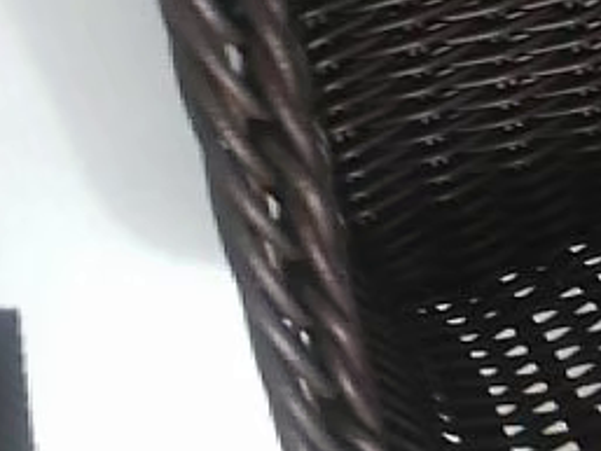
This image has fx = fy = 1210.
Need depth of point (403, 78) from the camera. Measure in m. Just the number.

0.301

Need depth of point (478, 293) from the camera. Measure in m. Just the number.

0.334

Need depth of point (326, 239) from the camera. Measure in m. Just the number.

0.182

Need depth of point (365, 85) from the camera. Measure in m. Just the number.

0.299

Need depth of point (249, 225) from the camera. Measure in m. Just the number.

0.177

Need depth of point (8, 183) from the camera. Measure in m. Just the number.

0.274

